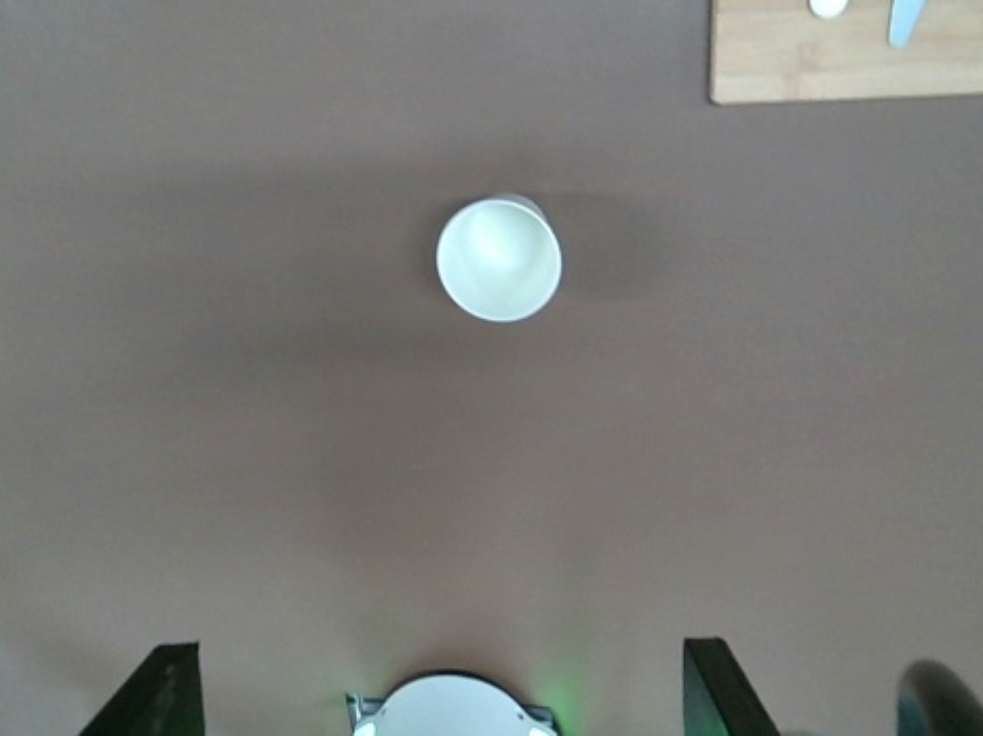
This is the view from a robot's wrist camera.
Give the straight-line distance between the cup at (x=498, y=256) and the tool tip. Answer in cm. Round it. 39 centimeters
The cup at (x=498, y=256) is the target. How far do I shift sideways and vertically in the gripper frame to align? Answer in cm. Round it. right: 2 centimeters, then up: 8 centimeters
